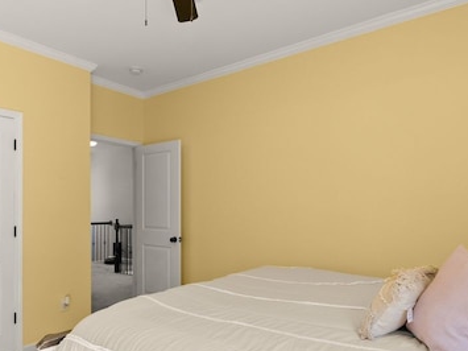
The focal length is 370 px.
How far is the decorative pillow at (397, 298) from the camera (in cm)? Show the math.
Endpoints: (416, 267), (371, 339)
Real size ~ 32.5 cm
Size in the image = sqrt((416 - 371)**2 + (339 - 267)**2) = 85 px
Depth = focal length * real size / size in the image = 370 * 32.5 / 85 = 141.5 cm
